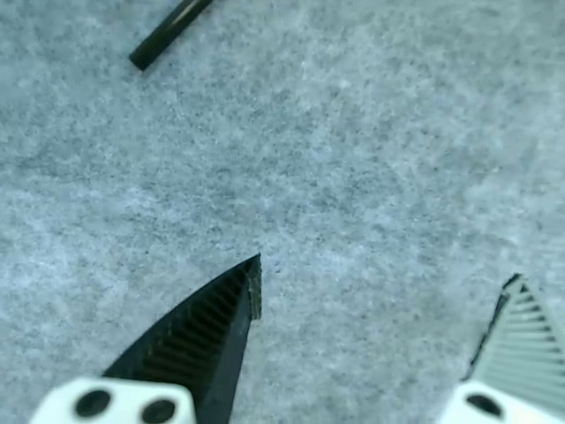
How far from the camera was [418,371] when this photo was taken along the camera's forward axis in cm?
13.4

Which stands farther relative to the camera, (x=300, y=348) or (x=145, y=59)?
(x=300, y=348)

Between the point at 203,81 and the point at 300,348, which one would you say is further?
the point at 300,348

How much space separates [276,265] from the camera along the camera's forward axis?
12.5 cm

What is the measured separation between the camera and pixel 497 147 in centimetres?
11.5

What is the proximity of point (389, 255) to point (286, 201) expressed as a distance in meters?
0.04

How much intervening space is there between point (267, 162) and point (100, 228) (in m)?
0.06

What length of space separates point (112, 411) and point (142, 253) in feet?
0.21

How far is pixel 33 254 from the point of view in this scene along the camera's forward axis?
0.12 meters

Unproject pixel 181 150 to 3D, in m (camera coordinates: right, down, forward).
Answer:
(-0.029, -0.018, 0.117)

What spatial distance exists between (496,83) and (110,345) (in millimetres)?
142

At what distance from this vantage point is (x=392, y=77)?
110 millimetres

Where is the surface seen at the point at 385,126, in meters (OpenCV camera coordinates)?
(0.029, -0.024, 0.114)

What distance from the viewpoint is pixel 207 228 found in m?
0.12

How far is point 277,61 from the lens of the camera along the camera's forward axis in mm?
110

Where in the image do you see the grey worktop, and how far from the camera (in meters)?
[397, 132], 0.114 meters

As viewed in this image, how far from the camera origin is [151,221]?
0.12m
